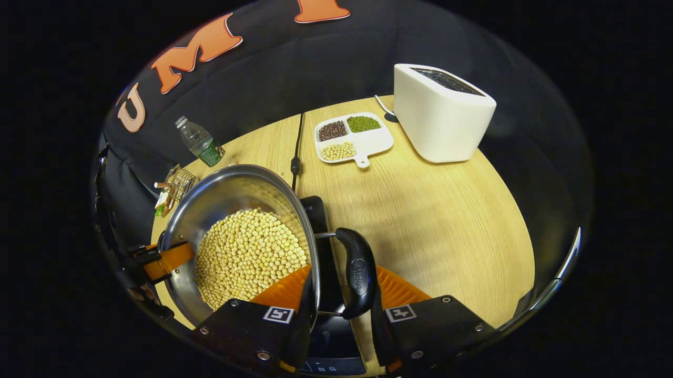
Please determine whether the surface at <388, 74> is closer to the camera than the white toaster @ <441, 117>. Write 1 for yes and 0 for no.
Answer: 0
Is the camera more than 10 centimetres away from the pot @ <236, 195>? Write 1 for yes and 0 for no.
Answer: 1
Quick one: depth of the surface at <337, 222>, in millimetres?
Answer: About 241 millimetres from the camera.
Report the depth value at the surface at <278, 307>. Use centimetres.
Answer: Depth: 6.8 centimetres.
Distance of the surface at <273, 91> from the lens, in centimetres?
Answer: Maybe 38.1 centimetres.
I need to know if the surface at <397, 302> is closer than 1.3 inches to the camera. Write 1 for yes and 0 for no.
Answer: 0
